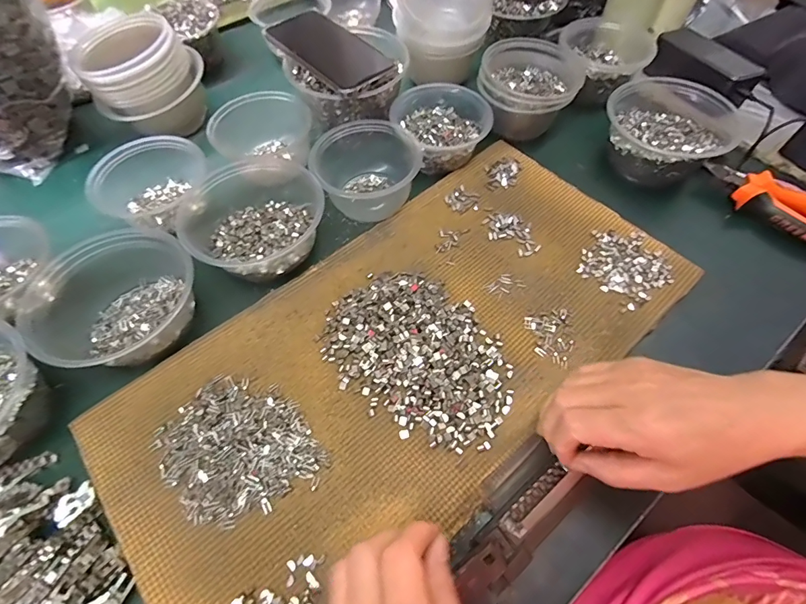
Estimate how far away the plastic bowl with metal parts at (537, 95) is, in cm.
49.8
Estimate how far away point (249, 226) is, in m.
0.39
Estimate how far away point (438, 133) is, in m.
0.46
